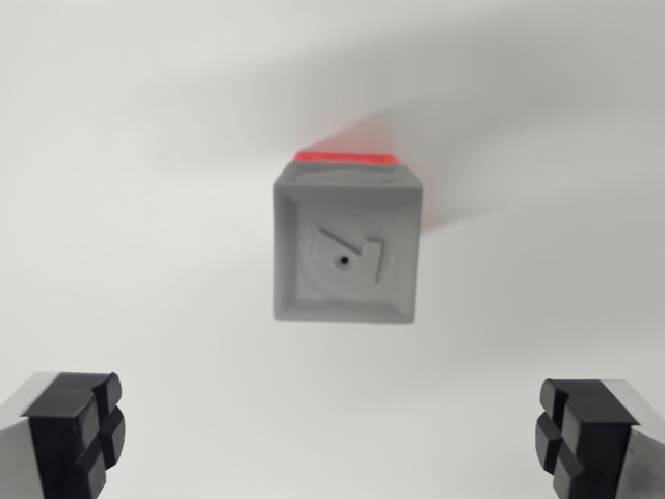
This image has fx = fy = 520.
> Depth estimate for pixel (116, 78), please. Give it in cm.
~28.2 centimetres.
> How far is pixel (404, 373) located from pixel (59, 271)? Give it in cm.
~21.7 centimetres.
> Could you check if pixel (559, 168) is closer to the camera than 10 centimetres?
No.
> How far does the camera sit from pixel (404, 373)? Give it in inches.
~13.0 inches.
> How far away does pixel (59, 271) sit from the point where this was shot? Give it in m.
~0.313 metres.
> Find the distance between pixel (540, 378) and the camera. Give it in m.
~0.330 metres.
